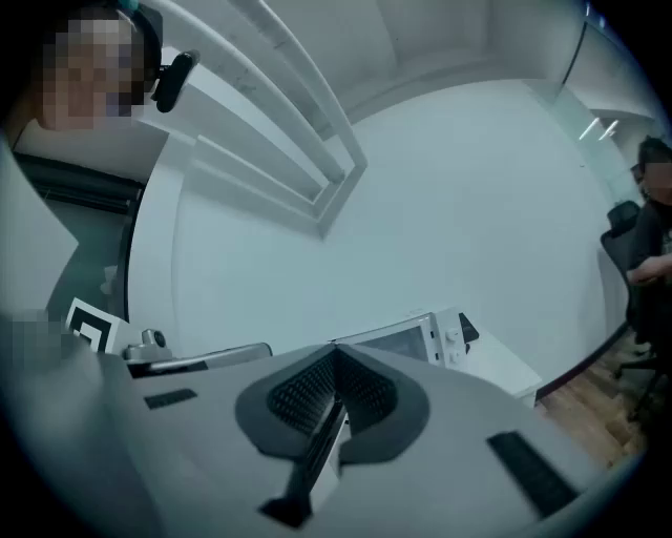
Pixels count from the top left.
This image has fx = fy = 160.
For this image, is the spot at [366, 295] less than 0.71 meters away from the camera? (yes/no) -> No
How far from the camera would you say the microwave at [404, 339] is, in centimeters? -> 64.8 centimeters
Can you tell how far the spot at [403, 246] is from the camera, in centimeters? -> 93.1 centimeters
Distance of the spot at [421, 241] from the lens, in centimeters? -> 88.7 centimeters
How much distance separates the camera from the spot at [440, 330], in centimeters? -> 40.0 centimeters
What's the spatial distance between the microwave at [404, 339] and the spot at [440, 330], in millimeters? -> 285 millimeters
